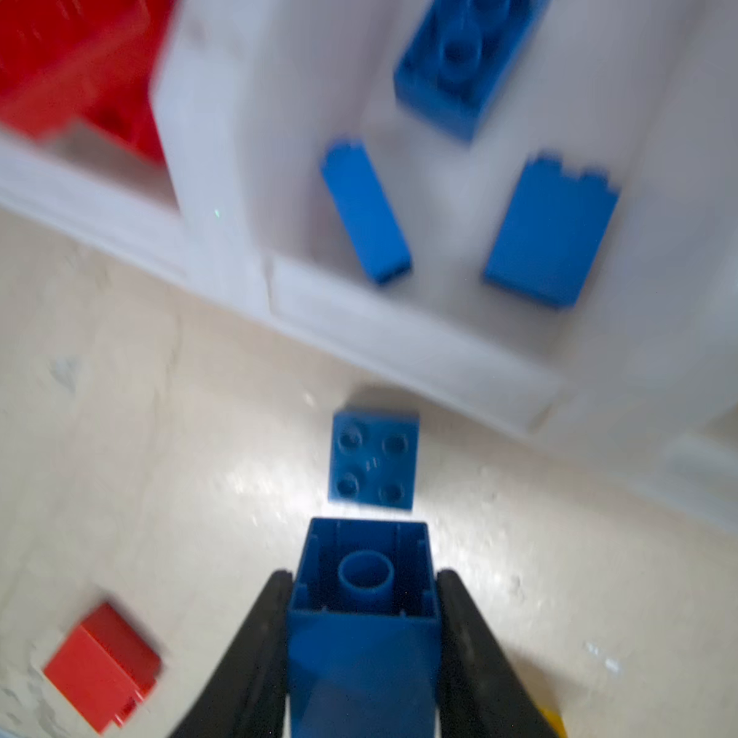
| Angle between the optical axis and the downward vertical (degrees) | 9 |
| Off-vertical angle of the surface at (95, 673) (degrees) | 88 |
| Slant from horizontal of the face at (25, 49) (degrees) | 2 |
